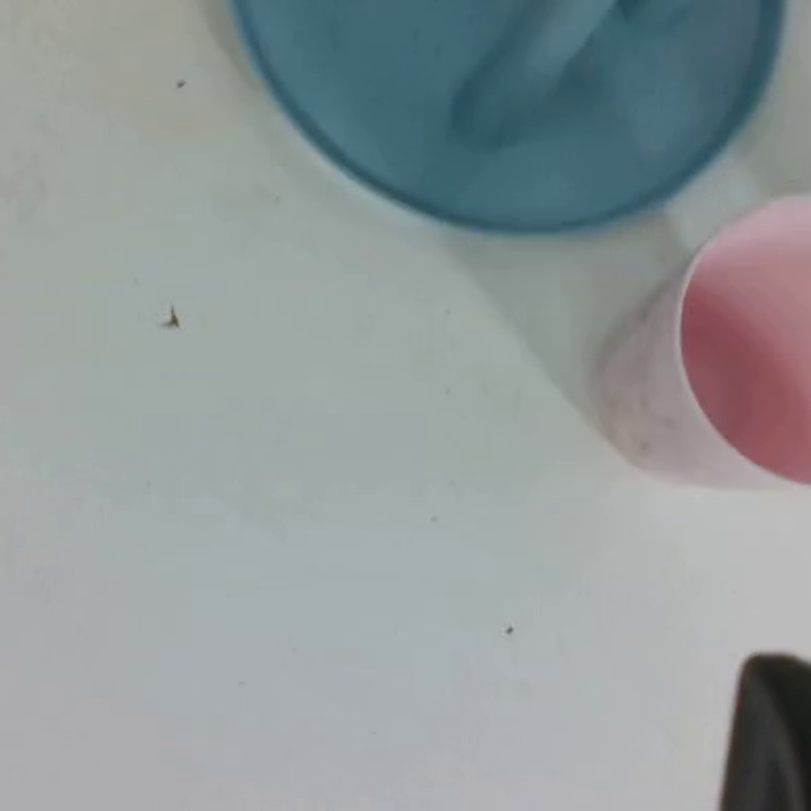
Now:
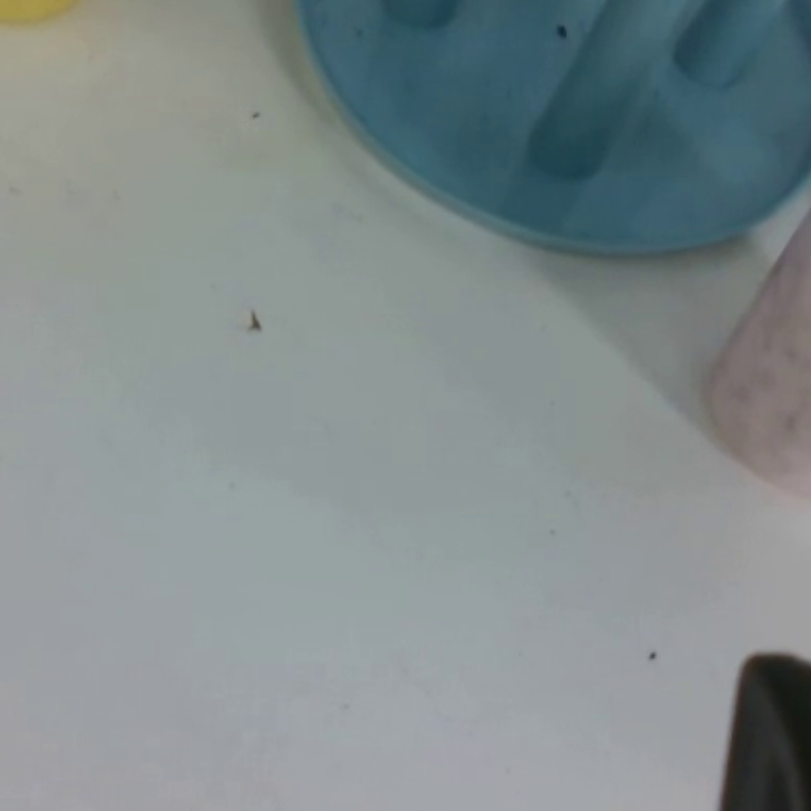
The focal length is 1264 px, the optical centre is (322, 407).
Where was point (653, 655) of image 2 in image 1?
[509, 630]
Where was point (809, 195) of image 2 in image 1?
[728, 165]
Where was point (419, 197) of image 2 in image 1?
[336, 172]
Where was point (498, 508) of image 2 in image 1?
[383, 493]
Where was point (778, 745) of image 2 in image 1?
on the gripper
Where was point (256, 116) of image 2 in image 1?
[179, 82]
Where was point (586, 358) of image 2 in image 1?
[482, 341]
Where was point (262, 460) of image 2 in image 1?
[170, 451]
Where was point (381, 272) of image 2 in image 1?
[293, 256]
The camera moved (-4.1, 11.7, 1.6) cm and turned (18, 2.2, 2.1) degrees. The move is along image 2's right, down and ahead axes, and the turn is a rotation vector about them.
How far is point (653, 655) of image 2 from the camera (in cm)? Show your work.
In image 1: (509, 630)
Lens distortion: small
Without the rotation = (509, 630) rotated by (-18, -2.2, -2.1) degrees = (494, 1069)
Shift in y = 1069 − 655 = 414 px
Pixels from centre = 1069 − 407 = 662 px
Depth = (focal length × move down − pixels from centre × move ahead) ÷ shift = (1264 × 11.7 − 662 × 1.6) ÷ 414 = (14788.8 − 1059.2) ÷ 414 = 13729.6 ÷ 414 = 33.2 cm
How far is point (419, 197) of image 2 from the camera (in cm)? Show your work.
In image 1: (336, 172)
Lens distortion: small
Without the rotation = (336, 172) rotated by (-18, -2.2, -2.1) degrees = (286, 573)
Shift in y = 573 − 197 = 376 px
Pixels from centre = 573 − 407 = 166 px
Depth = (focal length × move down − pixels from centre × move ahead) ÷ shift = (1264 × 11.7 − 166 × 1.6) ÷ 376 = (14788.8 − 265.6) ÷ 376 = 14523.2 ÷ 376 = 38.6 cm
